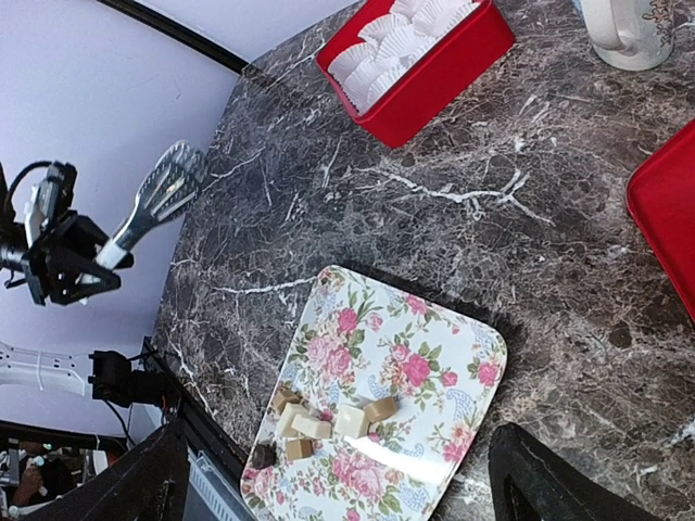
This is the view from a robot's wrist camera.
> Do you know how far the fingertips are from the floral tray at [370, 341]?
Around 9.1 inches.
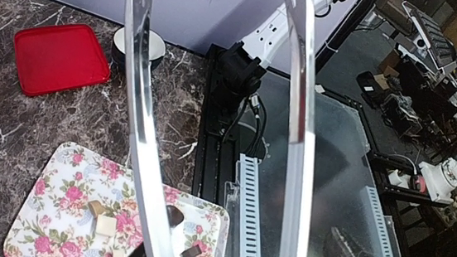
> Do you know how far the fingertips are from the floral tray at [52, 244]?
Around 13.7 inches.
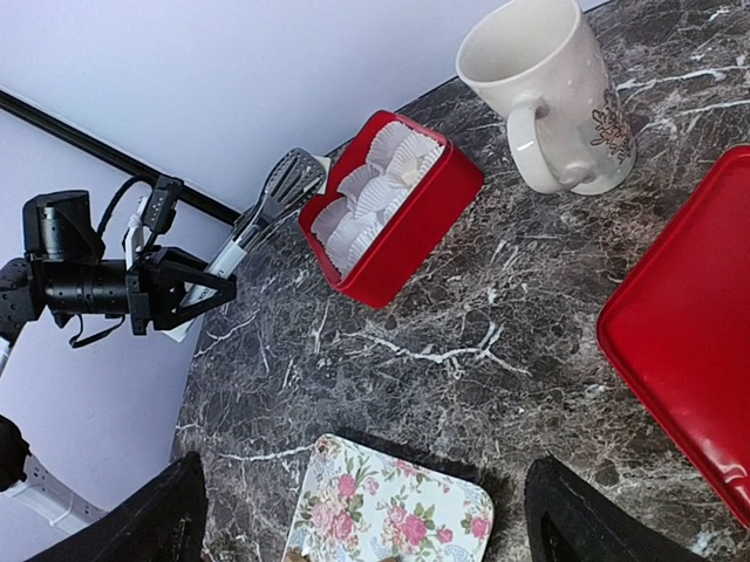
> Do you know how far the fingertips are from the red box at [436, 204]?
Around 12.1 inches.
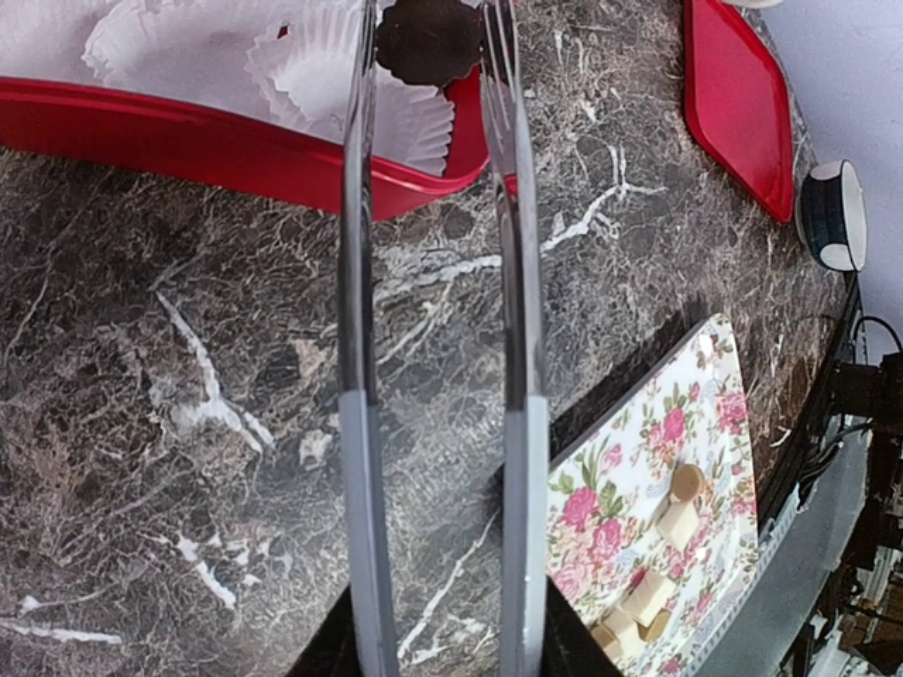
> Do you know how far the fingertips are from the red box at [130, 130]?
Around 5.8 inches.
